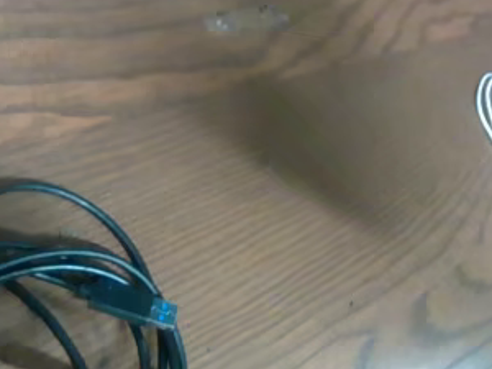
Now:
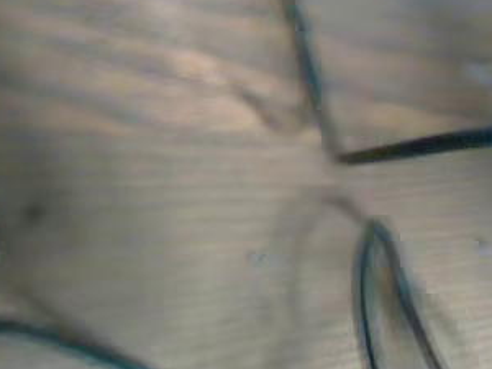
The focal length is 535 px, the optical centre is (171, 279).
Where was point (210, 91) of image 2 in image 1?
out of view
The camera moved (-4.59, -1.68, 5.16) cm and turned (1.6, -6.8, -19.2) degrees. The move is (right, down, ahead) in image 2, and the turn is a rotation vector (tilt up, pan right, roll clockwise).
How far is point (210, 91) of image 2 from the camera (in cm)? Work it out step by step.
Match in image 1: out of view, so can't triangulate
Depth by eye: about 20.0 cm
